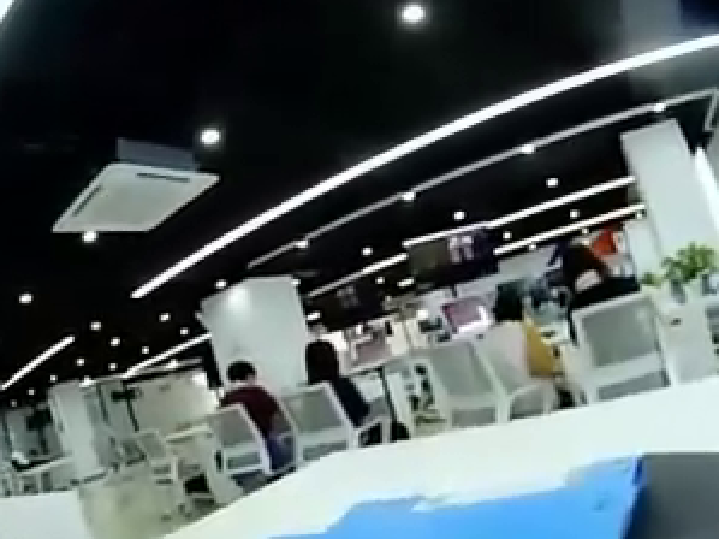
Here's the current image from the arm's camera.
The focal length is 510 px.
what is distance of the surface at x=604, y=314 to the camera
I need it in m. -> Maybe 2.43 m.
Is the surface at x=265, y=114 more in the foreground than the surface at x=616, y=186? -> Yes.
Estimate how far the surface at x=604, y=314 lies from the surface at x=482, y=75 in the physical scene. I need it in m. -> About 2.57 m apart.
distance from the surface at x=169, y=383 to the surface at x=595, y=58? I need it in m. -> Around 5.45 m, point to point.
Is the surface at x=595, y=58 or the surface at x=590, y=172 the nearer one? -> Closer: the surface at x=595, y=58
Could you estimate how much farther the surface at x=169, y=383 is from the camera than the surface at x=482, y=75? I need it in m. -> My estimate is 0.91 m.
